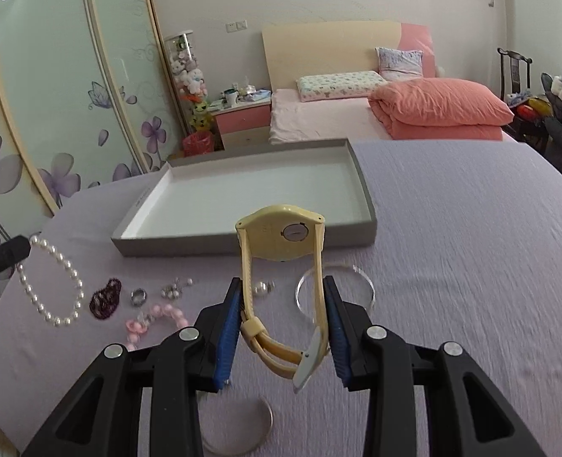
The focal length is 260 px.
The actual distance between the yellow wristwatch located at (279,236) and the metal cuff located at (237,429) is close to 0.150m.
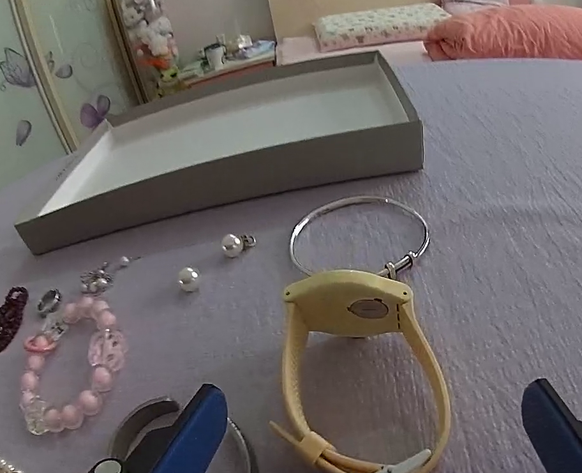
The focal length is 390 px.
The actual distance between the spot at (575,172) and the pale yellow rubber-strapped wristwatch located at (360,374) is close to 0.192m.
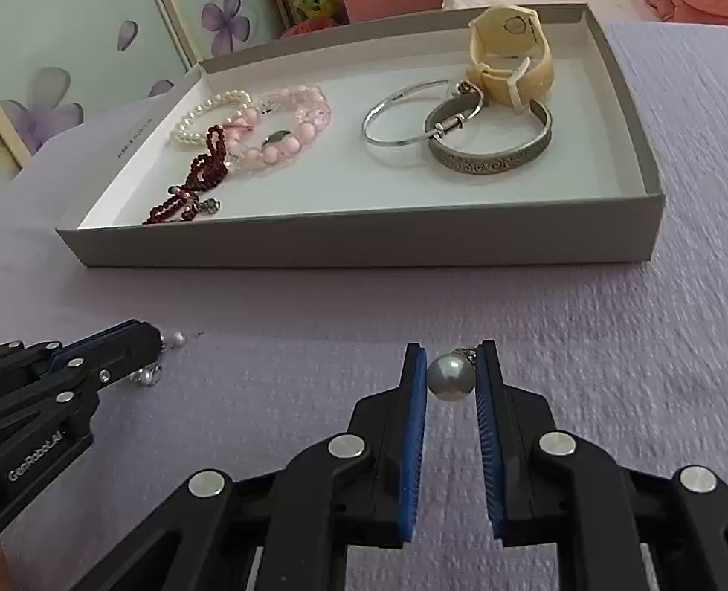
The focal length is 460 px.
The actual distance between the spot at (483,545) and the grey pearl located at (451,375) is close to 0.054m.
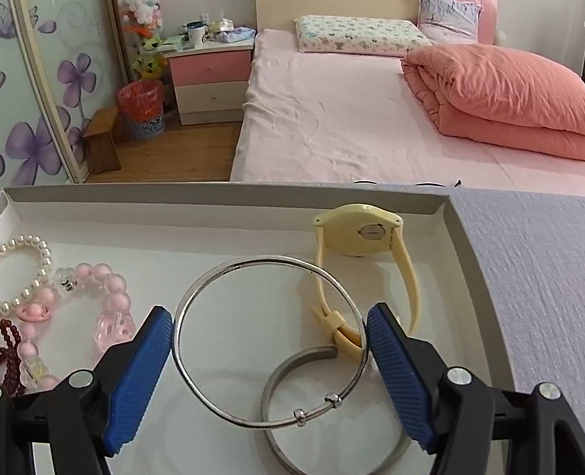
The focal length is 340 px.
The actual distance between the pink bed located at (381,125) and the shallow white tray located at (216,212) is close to 0.846m.
